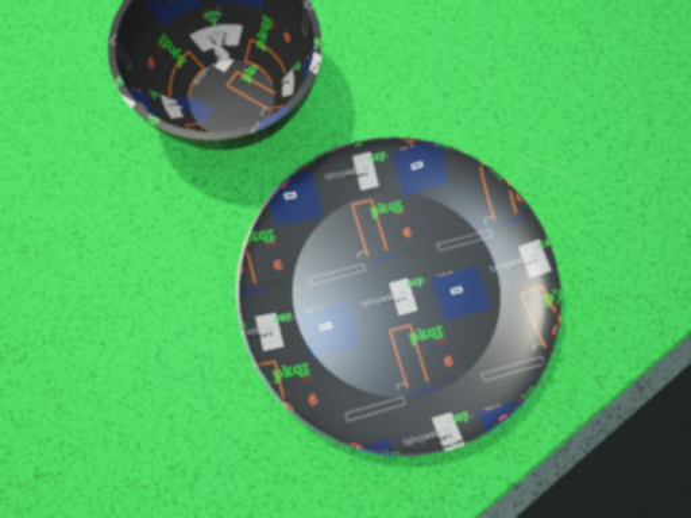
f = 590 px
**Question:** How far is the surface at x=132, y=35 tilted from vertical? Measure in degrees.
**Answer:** 14

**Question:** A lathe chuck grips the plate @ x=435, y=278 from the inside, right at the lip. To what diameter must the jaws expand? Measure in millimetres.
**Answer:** 149

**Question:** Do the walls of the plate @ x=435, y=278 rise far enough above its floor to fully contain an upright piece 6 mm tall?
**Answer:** yes

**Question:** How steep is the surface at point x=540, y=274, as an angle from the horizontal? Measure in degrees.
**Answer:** 26

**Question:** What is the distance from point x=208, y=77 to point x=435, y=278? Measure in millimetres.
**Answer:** 156

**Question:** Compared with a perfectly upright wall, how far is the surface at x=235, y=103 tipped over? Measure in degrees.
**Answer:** 90

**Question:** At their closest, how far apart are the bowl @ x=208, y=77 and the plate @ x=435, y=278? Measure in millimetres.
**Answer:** 20

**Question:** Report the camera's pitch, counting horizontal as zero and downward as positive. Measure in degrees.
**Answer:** 75

